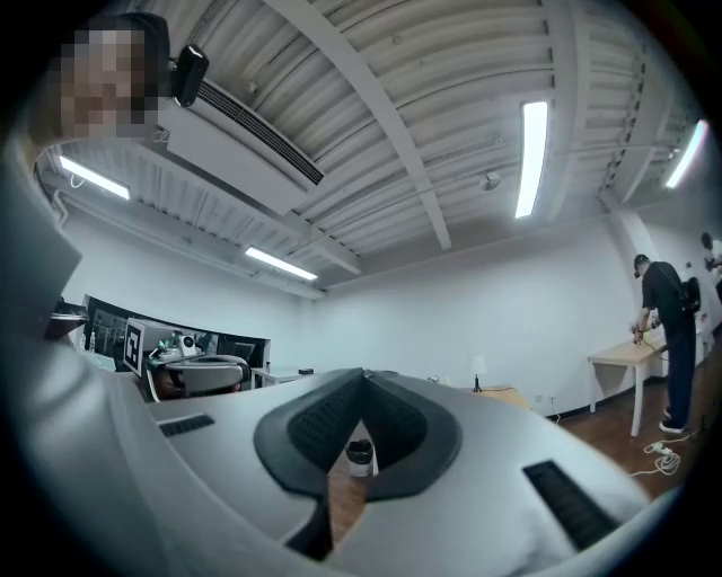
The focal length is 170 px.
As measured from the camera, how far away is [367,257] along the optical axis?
2.86m

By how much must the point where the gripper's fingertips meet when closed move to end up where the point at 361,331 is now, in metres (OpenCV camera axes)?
(0.042, 0.685, 2.554)

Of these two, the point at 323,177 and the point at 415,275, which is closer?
the point at 323,177

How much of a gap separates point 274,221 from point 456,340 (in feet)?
8.02

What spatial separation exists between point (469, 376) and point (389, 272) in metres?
1.79

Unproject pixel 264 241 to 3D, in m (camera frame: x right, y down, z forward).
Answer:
(-1.452, -0.672, 2.391)

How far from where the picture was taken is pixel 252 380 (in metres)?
2.40

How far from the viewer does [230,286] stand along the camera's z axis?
2.50 metres

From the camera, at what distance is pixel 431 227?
2.10m

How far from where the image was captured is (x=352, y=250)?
268.0 cm

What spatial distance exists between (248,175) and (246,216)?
95.1cm

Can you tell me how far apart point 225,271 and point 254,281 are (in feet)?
1.81

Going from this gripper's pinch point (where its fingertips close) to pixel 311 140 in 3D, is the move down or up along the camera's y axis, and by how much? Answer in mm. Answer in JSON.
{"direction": "up", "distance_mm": 1205}

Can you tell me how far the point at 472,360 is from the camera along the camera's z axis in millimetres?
1151

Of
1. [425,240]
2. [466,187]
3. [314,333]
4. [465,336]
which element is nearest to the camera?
[466,187]

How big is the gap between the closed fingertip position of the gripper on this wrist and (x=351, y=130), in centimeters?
152.8

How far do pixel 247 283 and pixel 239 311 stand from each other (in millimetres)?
522

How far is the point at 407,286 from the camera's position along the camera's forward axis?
2390 mm

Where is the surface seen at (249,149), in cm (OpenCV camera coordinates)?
(-80.7, -100.7, 93.4)

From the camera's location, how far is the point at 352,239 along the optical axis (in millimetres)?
2399

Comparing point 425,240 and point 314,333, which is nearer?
point 425,240

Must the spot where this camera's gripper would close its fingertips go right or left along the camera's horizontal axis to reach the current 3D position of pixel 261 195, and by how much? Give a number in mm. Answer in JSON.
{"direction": "left", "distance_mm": 865}

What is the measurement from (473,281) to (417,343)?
1.04 meters

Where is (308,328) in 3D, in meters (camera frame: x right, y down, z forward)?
(-1.030, 0.874, 3.341)

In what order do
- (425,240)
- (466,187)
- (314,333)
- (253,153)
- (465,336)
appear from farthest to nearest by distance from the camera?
1. (314,333)
2. (425,240)
3. (465,336)
4. (466,187)
5. (253,153)

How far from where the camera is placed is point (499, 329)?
5.068 ft

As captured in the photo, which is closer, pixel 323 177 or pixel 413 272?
pixel 323 177
